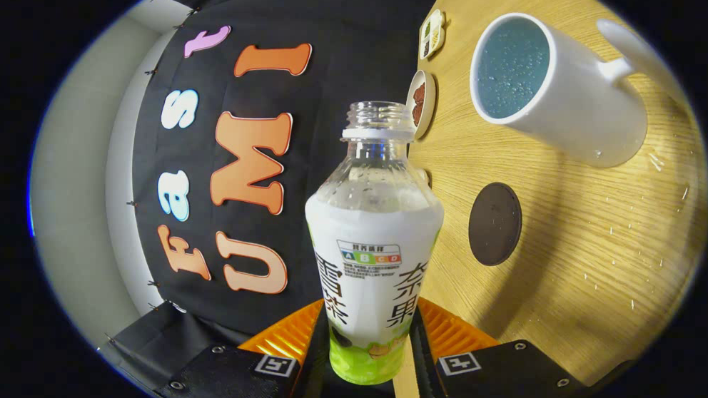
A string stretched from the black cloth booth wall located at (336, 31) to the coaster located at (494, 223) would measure 79.5 cm.
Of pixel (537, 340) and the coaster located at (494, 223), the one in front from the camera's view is pixel (537, 340).
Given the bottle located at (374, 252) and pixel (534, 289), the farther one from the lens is pixel (534, 289).
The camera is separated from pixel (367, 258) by 8.0 cm.
